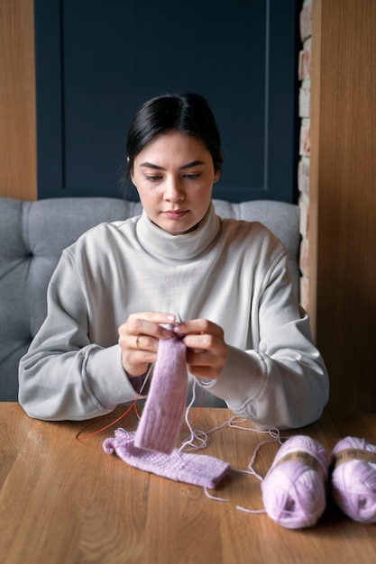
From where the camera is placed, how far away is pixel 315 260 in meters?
1.88

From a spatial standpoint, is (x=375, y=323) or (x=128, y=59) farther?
(x=128, y=59)

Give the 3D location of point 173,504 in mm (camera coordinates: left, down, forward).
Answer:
(21, 324, 1069)

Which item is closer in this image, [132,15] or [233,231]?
[233,231]

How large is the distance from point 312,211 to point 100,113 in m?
0.80

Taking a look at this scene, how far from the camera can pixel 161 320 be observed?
1174mm

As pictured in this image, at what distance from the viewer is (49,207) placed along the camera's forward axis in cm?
212

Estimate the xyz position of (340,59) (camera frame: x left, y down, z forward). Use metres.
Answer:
(-0.36, -0.53, 1.76)

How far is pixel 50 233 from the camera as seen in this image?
2.08m

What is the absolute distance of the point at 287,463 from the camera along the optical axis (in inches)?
40.8

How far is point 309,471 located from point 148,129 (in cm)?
77

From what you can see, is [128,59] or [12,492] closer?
[12,492]

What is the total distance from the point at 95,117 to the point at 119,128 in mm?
83

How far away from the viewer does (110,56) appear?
2.27 meters

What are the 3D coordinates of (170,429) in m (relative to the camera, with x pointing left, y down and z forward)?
(0.03, 0.22, 1.11)

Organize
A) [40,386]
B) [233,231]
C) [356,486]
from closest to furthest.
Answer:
[356,486] < [40,386] < [233,231]

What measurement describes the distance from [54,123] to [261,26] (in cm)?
71

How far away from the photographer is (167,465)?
3.86ft

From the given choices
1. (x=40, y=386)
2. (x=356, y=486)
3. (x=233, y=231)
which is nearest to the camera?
(x=356, y=486)

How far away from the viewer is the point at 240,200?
2.34 meters

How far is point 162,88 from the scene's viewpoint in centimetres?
229

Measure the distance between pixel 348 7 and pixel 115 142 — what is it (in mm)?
868

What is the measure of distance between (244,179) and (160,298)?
0.86 meters
